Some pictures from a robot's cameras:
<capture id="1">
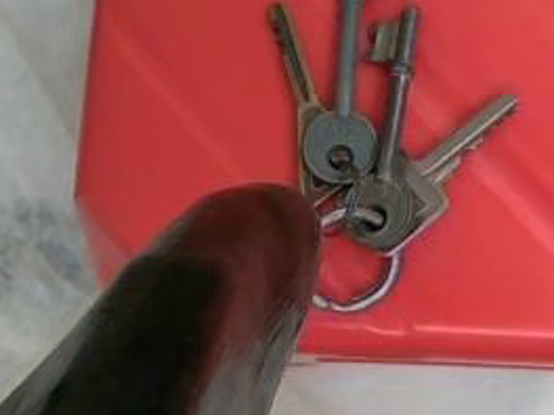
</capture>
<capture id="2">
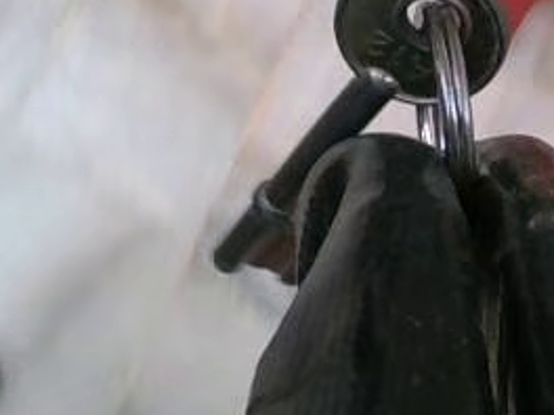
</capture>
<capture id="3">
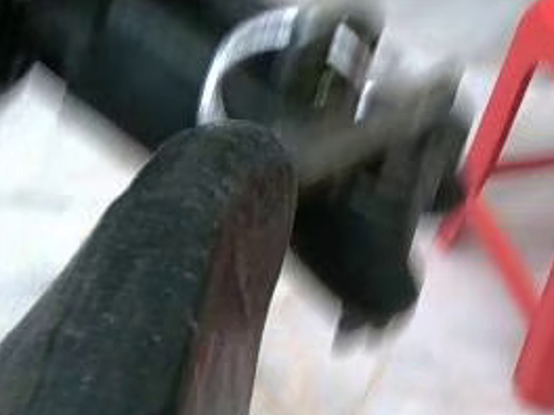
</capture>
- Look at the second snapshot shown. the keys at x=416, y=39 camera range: 10 cm
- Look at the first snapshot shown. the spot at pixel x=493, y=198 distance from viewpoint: 21 cm
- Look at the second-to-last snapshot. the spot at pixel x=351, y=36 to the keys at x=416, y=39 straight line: 1 cm
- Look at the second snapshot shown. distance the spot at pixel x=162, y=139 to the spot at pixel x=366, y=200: 84 cm
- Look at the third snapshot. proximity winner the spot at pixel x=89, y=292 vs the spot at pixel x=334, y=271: The spot at pixel x=89, y=292
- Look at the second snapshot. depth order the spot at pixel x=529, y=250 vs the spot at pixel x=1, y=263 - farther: The spot at pixel x=1, y=263
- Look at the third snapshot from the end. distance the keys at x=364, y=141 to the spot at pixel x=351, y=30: 3 cm
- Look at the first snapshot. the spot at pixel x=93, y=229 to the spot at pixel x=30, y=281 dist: 47 cm
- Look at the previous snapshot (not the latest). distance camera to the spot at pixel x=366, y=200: 7 cm
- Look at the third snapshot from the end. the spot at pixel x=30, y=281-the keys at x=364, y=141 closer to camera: The keys at x=364, y=141
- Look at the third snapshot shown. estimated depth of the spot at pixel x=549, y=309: 91 cm
